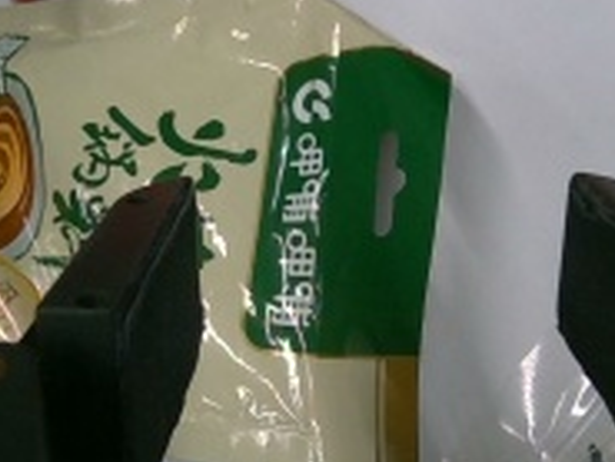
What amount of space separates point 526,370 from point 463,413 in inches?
0.68

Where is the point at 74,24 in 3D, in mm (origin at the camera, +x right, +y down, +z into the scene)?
(-70, -62, 216)

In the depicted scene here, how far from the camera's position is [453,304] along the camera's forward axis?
17.2cm

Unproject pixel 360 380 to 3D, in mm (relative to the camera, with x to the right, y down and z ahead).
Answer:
(11, 31, 153)

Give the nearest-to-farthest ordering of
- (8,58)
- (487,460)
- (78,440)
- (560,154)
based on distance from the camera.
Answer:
(78,440), (487,460), (560,154), (8,58)

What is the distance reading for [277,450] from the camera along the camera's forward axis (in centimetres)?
16.4

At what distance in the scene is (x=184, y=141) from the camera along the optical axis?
0.186 meters

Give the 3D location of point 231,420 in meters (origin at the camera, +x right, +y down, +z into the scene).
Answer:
(-0.017, 0.043, 0.170)

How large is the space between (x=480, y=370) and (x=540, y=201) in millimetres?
44

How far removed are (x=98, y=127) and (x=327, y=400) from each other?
0.095 meters

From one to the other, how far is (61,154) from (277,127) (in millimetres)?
60

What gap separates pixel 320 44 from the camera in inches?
7.14

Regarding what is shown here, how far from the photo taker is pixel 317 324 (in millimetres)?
164

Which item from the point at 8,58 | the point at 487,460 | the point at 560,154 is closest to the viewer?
the point at 487,460

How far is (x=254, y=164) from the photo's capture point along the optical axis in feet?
0.592

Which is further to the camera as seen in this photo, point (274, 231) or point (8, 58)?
point (8, 58)

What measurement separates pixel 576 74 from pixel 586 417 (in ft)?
0.292

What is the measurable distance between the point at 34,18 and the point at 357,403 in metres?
0.158

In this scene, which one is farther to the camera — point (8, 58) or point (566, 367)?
point (8, 58)

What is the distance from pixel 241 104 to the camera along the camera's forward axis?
0.612 ft

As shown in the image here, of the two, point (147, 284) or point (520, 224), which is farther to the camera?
point (520, 224)

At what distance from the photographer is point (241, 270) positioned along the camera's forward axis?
17.3 centimetres

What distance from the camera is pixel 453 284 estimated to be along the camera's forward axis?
0.570ft
